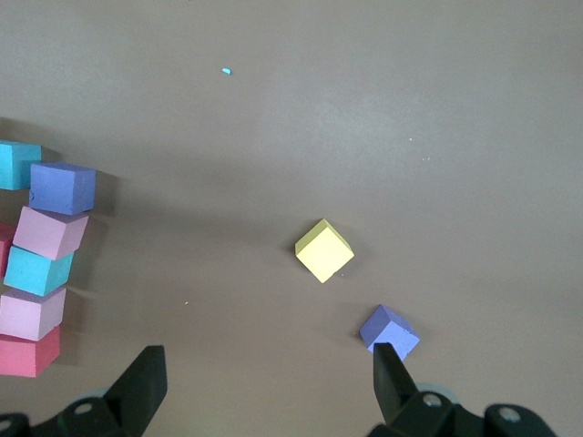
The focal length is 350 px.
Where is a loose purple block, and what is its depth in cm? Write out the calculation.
Location: (389, 330)
Edges: (368, 319), (408, 353)
Span in pixels = √((408 - 368)² + (353 - 319)²) = 52 px
True span ≈ 7.9 cm
Depth = focal length × true span / span in pixels = 350 × 7.9 / 52 = 53.2 cm
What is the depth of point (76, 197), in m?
0.49
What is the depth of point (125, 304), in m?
0.58
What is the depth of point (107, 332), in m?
0.59
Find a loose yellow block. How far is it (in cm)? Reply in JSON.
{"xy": [323, 250], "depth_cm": 50.2}
